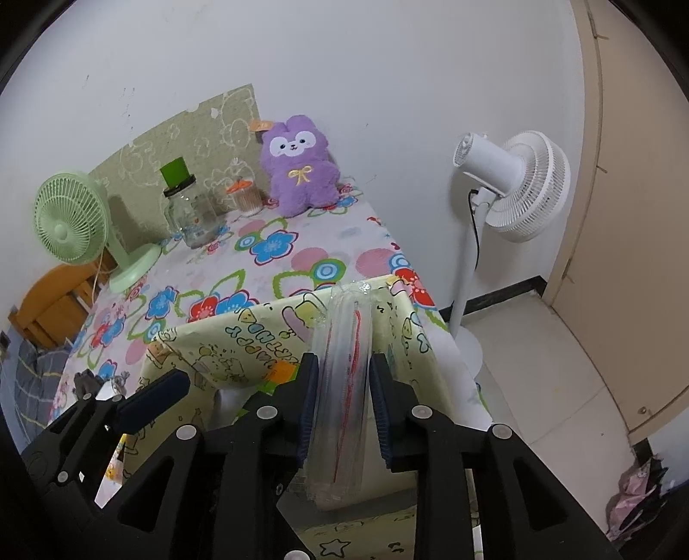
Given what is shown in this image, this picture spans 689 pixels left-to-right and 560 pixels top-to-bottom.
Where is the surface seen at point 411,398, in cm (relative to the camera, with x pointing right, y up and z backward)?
(2.5, -3.7, -8.7)

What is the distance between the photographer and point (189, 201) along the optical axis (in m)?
0.422

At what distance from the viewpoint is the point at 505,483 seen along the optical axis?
0.143 feet

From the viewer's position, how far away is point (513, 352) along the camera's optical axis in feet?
3.058

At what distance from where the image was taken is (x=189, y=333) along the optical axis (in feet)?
0.560

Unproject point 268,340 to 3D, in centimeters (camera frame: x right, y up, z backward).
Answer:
(-5.4, -3.3, -18.5)

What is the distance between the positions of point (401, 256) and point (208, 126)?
0.499 m

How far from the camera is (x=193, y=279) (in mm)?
402

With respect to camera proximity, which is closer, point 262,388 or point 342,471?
point 342,471

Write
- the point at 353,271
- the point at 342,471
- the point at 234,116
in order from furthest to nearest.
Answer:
the point at 234,116, the point at 353,271, the point at 342,471

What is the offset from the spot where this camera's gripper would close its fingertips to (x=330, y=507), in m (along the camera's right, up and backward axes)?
(-0.009, -0.109, -0.010)

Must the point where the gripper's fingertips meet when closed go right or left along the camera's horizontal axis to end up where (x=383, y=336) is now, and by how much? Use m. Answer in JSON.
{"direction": "right", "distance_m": 0.030}

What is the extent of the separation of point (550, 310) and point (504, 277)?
0.361 metres

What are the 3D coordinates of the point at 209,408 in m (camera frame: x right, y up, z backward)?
(-0.120, -0.102, -0.203)

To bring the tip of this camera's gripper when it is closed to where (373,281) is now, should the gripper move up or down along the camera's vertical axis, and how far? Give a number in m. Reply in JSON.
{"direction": "up", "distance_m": 0.046}

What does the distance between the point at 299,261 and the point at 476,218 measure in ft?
1.459

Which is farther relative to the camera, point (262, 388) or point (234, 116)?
point (234, 116)

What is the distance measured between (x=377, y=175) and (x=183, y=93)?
0.509 m

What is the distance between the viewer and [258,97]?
1.398ft

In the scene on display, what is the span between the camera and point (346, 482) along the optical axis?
0.101 meters

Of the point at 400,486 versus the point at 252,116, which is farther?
the point at 252,116

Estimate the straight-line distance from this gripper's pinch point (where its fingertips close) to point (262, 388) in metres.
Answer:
0.080

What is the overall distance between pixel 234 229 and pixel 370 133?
0.375 metres

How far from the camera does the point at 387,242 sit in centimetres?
36.7

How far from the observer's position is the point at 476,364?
0.922 metres

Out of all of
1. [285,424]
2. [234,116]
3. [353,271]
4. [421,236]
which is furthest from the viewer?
[421,236]
